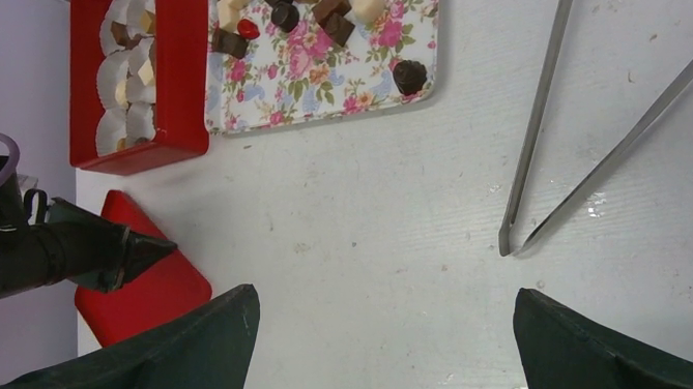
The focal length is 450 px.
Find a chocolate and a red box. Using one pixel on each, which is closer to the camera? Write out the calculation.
Chocolate: pixel (408, 73), depth ~ 37.6 cm
Red box: pixel (179, 142), depth ~ 50.6 cm
Compare the depths: 37.6 < 50.6
Closer: chocolate
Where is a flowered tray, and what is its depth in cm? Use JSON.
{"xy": [301, 80], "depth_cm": 45.9}
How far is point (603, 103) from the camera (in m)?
0.314
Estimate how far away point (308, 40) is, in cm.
45.5
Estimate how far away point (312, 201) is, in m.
0.449
